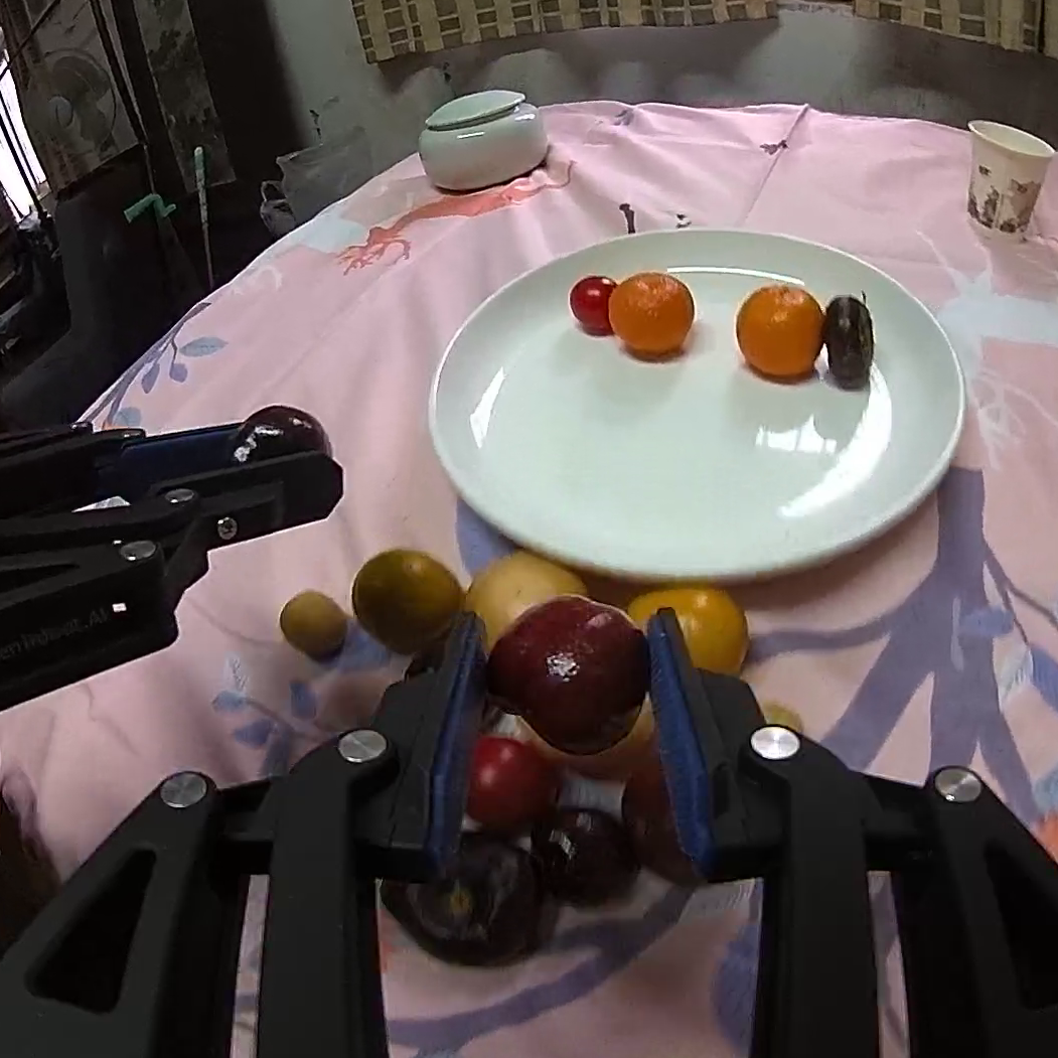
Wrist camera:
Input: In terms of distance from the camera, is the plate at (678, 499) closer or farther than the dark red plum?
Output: farther
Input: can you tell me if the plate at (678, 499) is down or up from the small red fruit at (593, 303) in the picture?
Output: down
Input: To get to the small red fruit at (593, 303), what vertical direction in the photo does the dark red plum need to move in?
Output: up
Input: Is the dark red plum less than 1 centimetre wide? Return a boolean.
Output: false
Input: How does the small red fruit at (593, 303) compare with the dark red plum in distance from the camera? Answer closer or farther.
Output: farther
